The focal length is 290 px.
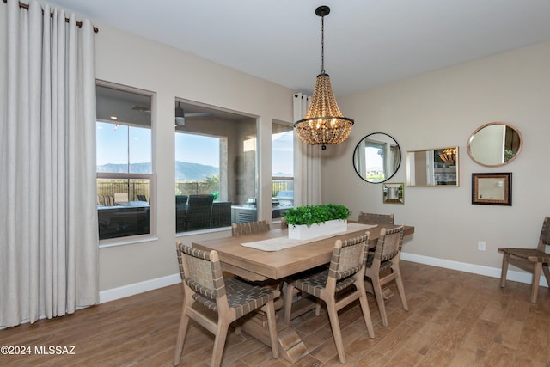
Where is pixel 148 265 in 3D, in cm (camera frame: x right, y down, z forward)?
(-143, 92, 326)

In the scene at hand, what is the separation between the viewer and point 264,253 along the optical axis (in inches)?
78.8

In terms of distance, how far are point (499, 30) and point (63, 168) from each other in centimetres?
453

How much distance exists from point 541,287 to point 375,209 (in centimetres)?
218

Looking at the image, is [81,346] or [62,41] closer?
[81,346]

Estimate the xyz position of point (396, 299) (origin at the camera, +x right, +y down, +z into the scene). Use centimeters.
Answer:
(125, 119, 297)

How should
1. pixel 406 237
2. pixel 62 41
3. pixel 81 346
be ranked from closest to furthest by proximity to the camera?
pixel 81 346
pixel 62 41
pixel 406 237

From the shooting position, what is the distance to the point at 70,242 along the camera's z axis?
2.62 m

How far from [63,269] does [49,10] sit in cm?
228

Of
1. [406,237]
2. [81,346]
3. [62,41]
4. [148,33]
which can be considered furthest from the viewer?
[406,237]

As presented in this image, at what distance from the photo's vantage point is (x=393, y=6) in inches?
104

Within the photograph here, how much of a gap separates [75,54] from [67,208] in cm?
142

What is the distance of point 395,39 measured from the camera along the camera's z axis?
10.6ft

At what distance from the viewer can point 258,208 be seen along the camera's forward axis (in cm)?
443

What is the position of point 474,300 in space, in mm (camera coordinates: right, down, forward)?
(2021, 1182, 2924)

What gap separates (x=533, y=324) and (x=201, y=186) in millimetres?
3620

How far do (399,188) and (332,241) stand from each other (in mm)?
2607

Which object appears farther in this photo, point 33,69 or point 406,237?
point 406,237

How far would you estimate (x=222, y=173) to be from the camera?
410 cm

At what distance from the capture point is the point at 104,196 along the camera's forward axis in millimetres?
3021

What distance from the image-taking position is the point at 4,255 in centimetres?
233

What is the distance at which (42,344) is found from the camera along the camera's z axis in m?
2.16

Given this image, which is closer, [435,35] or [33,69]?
[33,69]
